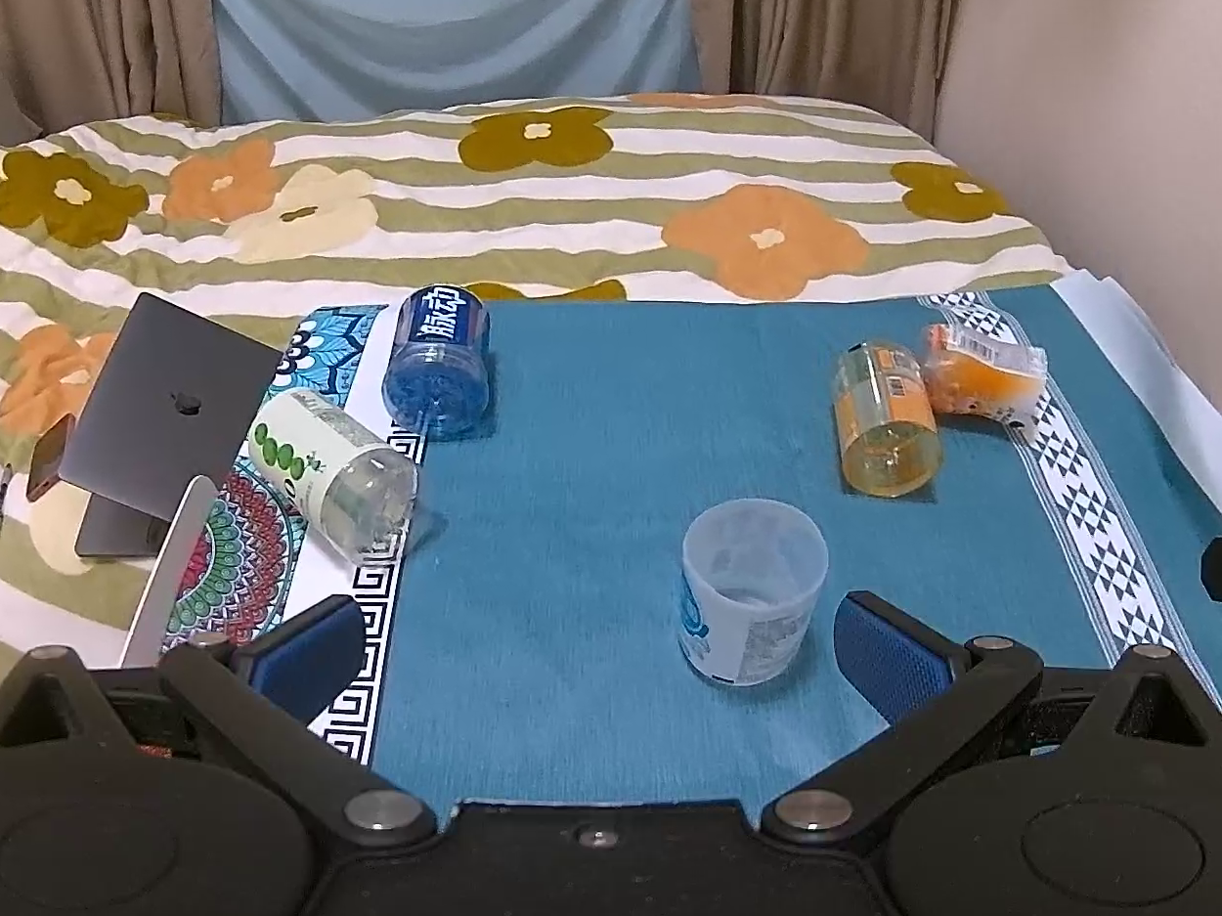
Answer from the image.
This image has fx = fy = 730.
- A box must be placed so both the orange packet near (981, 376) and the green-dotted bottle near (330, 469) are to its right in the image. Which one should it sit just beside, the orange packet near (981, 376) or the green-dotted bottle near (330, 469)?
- the green-dotted bottle
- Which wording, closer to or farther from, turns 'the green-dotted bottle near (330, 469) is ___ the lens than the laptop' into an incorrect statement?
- farther from
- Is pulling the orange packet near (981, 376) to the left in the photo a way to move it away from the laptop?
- no
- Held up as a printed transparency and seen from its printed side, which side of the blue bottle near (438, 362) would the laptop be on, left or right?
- left
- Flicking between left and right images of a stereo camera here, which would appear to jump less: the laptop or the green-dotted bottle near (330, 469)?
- the laptop
